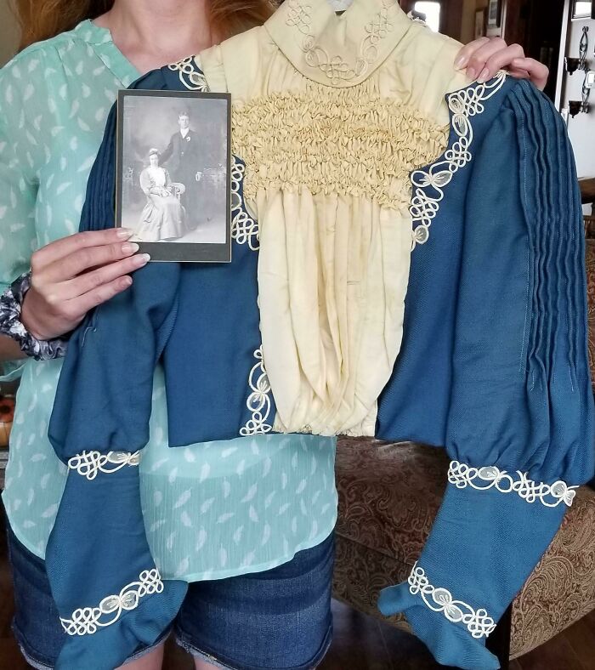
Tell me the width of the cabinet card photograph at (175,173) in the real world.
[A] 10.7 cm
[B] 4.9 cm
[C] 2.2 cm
[A]

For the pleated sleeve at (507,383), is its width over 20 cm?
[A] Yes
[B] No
[B]

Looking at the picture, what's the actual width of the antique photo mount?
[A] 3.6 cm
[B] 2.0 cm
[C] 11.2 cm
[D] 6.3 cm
[C]

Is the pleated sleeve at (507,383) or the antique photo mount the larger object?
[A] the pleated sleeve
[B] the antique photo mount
[A]

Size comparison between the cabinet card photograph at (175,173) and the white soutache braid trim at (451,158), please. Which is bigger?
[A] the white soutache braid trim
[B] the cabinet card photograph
[A]

